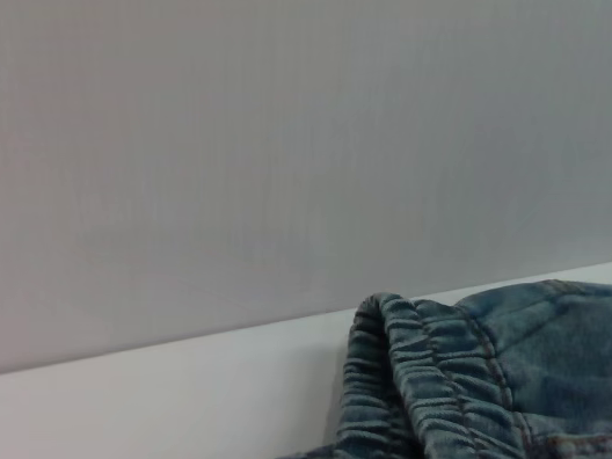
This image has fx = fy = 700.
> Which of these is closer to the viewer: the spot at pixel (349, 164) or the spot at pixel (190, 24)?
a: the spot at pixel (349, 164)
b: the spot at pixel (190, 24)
b
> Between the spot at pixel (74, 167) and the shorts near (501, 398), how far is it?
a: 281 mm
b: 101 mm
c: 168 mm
c
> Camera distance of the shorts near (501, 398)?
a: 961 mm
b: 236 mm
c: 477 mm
b
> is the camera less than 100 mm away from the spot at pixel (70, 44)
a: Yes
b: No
b
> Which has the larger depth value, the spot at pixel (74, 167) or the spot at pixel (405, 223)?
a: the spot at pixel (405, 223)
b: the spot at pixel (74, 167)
a
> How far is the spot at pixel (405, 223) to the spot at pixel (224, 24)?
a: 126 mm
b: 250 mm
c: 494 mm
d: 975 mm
a
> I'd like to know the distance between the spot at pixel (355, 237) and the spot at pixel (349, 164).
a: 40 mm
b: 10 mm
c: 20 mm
a
